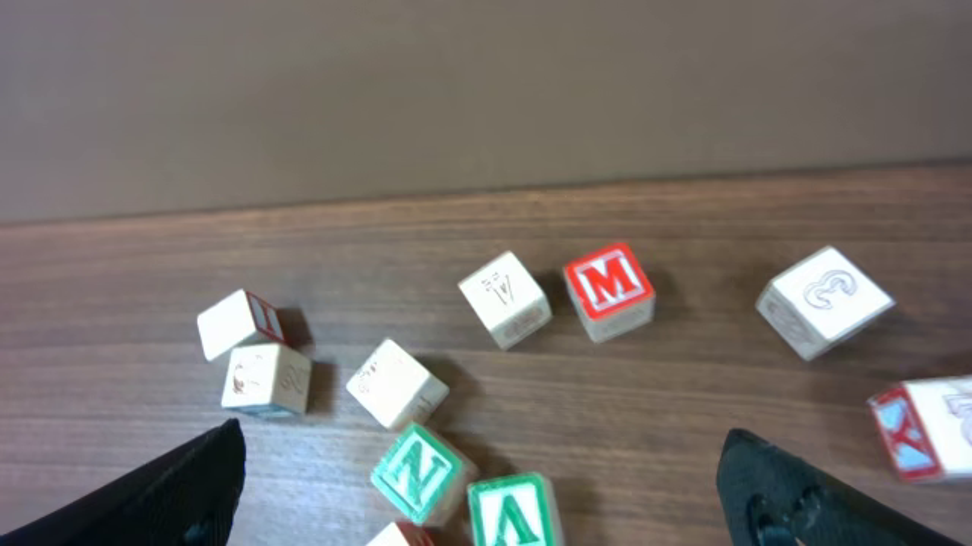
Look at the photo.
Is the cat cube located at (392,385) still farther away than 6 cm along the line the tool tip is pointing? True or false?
True.

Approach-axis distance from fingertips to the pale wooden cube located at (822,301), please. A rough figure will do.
10 cm.

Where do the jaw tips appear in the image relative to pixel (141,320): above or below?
Below.

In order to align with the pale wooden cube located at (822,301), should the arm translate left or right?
Right.

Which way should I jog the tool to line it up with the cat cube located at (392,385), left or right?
Left.

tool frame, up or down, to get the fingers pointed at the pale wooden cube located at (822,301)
Down.

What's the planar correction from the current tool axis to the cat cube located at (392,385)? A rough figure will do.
4 cm left, then 7 cm down.

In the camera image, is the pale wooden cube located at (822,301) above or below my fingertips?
Above.

